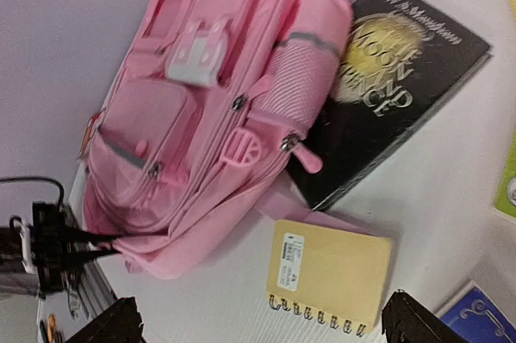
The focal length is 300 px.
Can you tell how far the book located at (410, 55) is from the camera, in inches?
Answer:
About 9.0 inches.
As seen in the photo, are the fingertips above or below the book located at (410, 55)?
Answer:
Below.
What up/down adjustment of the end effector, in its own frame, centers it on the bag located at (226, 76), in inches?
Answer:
Up 1.8 inches.
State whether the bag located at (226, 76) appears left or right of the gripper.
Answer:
Left.
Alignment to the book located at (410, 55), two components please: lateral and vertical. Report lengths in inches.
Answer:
Right 5.2 inches; up 3.0 inches.
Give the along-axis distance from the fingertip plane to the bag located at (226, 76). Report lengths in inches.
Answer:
About 8.7 inches.
